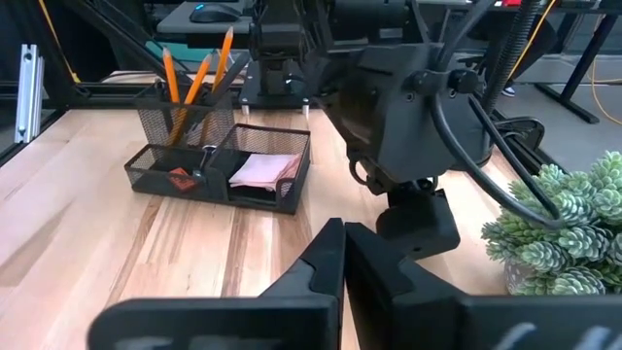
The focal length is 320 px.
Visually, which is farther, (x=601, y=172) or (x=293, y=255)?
(x=293, y=255)

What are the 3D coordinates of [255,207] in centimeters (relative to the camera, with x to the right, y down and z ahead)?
(-7.3, 3.8, 36.9)

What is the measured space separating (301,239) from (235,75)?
0.189 meters

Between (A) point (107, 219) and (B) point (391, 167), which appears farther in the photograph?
(A) point (107, 219)

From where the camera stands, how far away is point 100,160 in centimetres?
43.3

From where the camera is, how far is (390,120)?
0.188 m

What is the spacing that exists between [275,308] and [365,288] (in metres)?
0.045

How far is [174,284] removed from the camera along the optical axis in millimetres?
289

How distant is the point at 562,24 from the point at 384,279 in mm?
4448

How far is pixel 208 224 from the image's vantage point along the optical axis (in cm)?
35.0

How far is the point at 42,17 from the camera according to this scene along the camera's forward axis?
46.5cm

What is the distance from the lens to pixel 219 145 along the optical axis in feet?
1.247

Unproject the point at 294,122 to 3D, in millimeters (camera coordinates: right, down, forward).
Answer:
(-38, -92, 543)

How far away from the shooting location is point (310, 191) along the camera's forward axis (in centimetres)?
40.2

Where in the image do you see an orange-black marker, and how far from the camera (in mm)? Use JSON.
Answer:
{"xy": [180, 177], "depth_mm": 362}

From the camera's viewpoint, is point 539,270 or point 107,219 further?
point 107,219

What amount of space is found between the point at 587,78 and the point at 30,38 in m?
3.985

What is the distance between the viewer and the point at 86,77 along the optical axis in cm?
56.5
